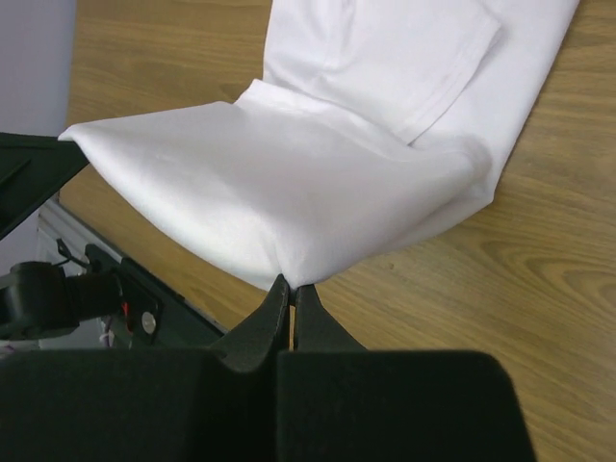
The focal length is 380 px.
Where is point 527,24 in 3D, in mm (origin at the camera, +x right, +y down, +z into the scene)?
(135, -129, 231)

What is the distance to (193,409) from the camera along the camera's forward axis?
0.034m

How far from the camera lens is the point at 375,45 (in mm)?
291

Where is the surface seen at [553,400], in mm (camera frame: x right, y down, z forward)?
(156, 108, 239)

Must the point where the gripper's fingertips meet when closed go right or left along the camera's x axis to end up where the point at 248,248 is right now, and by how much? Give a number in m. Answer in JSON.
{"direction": "left", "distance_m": 0.019}

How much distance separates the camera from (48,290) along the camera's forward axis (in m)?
0.432

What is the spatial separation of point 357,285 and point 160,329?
0.303 meters

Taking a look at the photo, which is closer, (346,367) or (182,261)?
(346,367)

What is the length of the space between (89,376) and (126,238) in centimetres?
54.8

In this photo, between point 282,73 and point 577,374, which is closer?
point 577,374

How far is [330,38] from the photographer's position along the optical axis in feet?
1.028

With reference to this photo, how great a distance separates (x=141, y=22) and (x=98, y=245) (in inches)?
12.60

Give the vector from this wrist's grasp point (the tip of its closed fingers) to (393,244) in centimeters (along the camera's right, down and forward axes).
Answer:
(5.0, -1.3, 5.2)

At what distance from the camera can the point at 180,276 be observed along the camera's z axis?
0.459 m

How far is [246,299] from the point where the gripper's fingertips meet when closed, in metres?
0.258

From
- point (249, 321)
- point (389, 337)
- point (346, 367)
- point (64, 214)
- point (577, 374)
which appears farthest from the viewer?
point (64, 214)

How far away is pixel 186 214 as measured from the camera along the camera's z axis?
0.168 m

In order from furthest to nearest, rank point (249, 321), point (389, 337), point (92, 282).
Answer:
point (92, 282), point (389, 337), point (249, 321)

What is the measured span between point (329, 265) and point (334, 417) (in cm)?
12.0

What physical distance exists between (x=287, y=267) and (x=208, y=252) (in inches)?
1.64

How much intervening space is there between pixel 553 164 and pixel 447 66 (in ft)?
0.318

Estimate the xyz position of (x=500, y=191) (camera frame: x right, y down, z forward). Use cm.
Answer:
(12.6, -2.8, 24.9)

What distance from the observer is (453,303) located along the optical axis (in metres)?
0.272

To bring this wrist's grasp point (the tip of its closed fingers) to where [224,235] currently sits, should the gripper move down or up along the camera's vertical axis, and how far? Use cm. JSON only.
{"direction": "up", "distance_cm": 1.9}

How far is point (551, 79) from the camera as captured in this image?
0.228m

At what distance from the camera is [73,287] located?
473 mm

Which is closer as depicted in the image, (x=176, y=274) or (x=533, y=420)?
(x=533, y=420)
